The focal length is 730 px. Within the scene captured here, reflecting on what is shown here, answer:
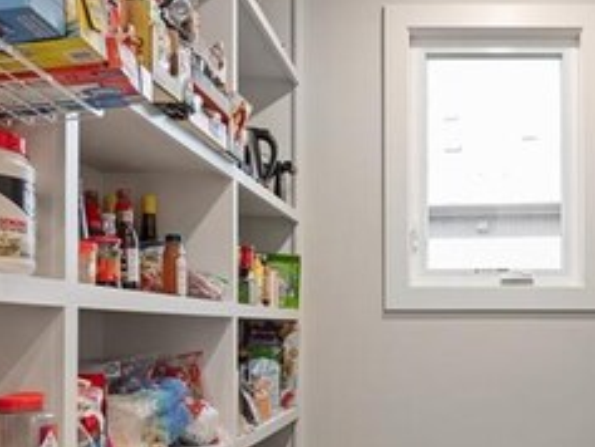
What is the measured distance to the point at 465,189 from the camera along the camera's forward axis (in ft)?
8.94

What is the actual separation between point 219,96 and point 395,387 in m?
1.29

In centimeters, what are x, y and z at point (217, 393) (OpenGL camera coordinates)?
(-18, -42, -182)

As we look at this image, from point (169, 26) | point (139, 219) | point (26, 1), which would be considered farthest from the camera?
point (139, 219)

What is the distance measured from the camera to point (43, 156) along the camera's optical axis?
1.14 metres

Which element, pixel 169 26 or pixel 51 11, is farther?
pixel 169 26

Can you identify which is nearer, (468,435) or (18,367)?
(18,367)

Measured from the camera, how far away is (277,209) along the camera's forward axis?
2402 mm

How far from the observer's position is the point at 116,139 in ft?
5.15

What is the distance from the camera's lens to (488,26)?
2649 mm

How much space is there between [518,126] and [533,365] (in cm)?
90

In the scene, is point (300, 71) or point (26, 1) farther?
point (300, 71)

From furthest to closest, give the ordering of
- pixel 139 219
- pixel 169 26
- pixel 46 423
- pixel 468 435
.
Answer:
pixel 468 435 → pixel 139 219 → pixel 169 26 → pixel 46 423

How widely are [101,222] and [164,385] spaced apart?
0.38 m

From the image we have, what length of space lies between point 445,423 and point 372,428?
0.26m

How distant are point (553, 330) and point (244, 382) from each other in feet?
3.65

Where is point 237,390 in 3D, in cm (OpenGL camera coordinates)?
(-14, -42, -188)

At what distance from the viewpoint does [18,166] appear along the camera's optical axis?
1.02m

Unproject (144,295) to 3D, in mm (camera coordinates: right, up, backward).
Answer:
(-256, -133, -1379)

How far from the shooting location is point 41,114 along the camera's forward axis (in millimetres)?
1085

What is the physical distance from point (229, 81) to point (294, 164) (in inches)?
31.3

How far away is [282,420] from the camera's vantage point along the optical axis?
7.52 ft

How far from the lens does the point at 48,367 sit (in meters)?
1.08
